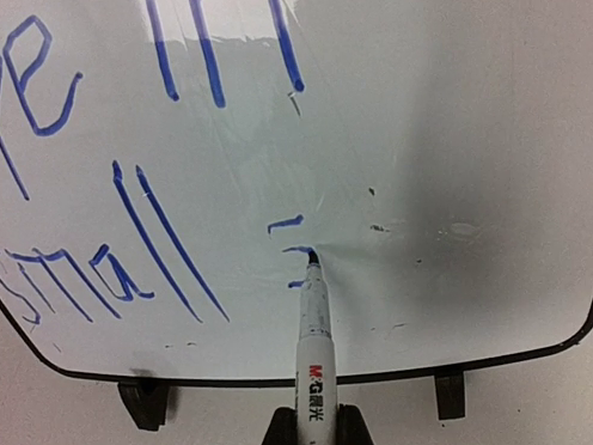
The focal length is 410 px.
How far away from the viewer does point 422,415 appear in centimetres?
18.6

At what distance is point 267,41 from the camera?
10.3cm

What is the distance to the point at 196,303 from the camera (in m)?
0.16

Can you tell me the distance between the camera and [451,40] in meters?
0.10

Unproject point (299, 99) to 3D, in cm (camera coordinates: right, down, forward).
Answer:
(0.1, -3.4, 11.1)

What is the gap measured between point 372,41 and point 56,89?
101 mm

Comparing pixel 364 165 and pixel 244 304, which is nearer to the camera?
pixel 364 165

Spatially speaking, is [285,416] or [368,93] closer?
[285,416]

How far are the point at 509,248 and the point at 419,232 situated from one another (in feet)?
0.11

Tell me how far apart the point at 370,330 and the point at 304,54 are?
0.346 feet

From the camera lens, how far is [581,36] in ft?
0.29

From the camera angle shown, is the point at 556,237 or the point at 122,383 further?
the point at 122,383

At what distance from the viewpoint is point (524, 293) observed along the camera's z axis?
5.44 inches

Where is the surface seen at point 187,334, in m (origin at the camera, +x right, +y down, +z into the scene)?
(-0.048, 0.049, 0.172)

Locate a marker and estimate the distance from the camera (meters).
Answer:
[315,339], 0.103 meters

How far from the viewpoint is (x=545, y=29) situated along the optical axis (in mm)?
89

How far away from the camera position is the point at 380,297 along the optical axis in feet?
0.48

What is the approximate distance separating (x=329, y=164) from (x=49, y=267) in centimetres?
13.4
